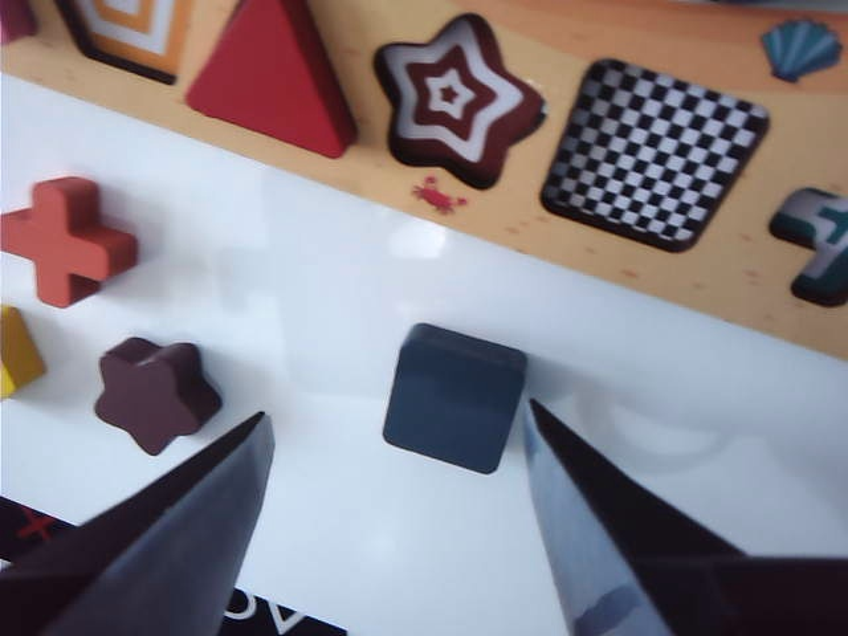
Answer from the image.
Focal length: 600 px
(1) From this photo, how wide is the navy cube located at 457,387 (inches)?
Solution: About 1.2in, judging by the image.
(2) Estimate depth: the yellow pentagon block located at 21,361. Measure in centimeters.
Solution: I'd estimate 18.6cm.
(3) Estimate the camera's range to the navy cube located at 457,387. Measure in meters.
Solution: It's about 0.151m away.
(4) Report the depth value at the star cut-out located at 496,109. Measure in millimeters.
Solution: The camera is 125mm from the star cut-out located at 496,109.
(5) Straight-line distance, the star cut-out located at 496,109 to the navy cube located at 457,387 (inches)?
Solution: 2.6in
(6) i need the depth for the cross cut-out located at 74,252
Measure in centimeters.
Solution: Roughly 16.0cm.
